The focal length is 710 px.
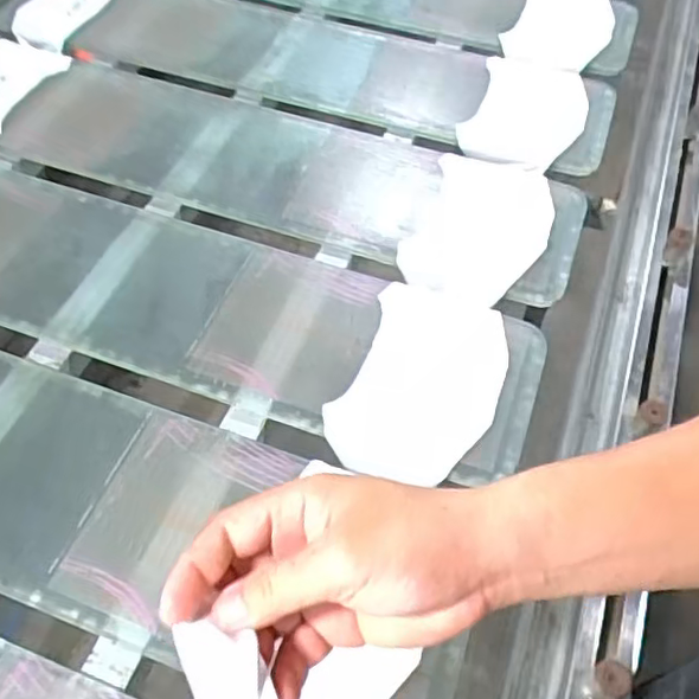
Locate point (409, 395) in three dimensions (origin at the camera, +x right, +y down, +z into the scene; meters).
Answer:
(0.061, 0.046, 0.722)

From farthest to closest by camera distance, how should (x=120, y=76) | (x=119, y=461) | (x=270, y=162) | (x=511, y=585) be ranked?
(x=120, y=76) → (x=270, y=162) → (x=119, y=461) → (x=511, y=585)

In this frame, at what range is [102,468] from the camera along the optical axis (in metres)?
0.641

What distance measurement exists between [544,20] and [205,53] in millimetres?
525

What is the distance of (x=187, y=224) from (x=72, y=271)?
14.2 centimetres

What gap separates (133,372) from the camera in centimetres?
71.0

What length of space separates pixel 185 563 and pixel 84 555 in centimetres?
33.5

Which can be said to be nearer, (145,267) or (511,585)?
(511,585)

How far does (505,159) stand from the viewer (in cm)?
92.1

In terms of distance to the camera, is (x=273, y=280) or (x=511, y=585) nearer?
(x=511, y=585)

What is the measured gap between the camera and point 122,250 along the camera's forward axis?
0.780 metres

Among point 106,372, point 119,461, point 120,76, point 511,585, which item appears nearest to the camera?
point 511,585

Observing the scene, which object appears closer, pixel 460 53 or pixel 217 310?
pixel 217 310

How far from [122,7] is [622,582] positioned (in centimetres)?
105.1

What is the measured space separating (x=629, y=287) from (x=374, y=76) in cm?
45.9

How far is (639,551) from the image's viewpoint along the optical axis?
31.9cm

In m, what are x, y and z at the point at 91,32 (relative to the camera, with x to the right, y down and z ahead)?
(-0.365, -0.450, 1.008)

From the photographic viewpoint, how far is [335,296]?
0.765 metres

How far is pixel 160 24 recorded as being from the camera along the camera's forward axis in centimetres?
103.7

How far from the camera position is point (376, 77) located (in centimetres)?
98.7

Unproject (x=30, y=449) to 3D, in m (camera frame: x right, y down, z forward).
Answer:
(-0.291, 0.091, 0.648)

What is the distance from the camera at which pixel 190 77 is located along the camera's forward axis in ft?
3.250

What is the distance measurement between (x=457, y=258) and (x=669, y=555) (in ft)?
1.699
